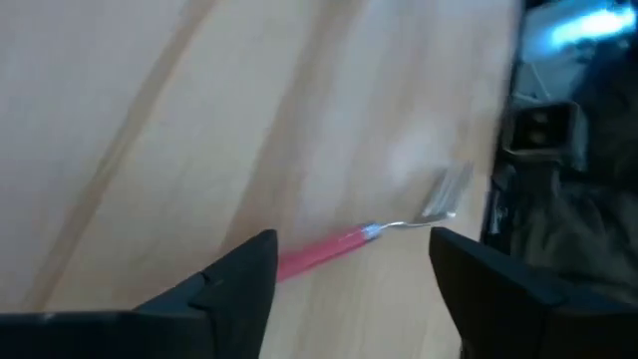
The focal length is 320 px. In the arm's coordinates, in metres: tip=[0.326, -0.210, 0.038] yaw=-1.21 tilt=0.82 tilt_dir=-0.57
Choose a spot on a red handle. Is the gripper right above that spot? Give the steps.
Red handle: at (319, 251)
Where the gripper would land: (278, 235)
Offset right in the image ≈ 0.019 m
Offset up in the image ≈ -0.008 m
Image right, in the arm's axes = (cos(yaw), sin(yaw)) = (cos(-1.21), sin(-1.21)) = (0.353, -0.936)
Image up, in the arm's axes = (-sin(yaw), cos(yaw)) = (0.936, 0.353)
Move = offset right × image right + offset up × image up = 0.019 × (0.353, -0.936) + (-0.008) × (0.936, 0.353) = (-0.001, -0.021) m
Target = tip + move = (0.326, -0.210) + (-0.001, -0.021) = (0.325, -0.231) m
Distance to move = √((-0.001)² + (-0.021)²) = 0.021 m
Lined up (within 0.02 m)? 0.021 ≥ 0.02, so no
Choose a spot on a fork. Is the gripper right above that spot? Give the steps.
Fork: at (399, 225)
Where the gripper would land: (278, 235)
Offset right in the image ≈ 0.086 m
Offset up in the image ≈ 0.003 m
Image right, in the arm's axes = (cos(yaw), sin(yaw)) = (cos(-1.21), sin(-1.21)) = (0.353, -0.936)
Image up, in the arm's axes = (-sin(yaw), cos(yaw)) = (0.936, 0.353)
Move = offset right × image right + offset up × image up = 0.086 × (0.353, -0.936) + 0.003 × (0.936, 0.353) = (0.033, -0.079) m
Target = tip + move = (0.326, -0.210) + (0.033, -0.079) = (0.359, -0.289) m
Distance to move = √(0.033² + (-0.079)²) = 0.086 m
Lined up (within 0.02 m)? 0.086 ≥ 0.02, so no
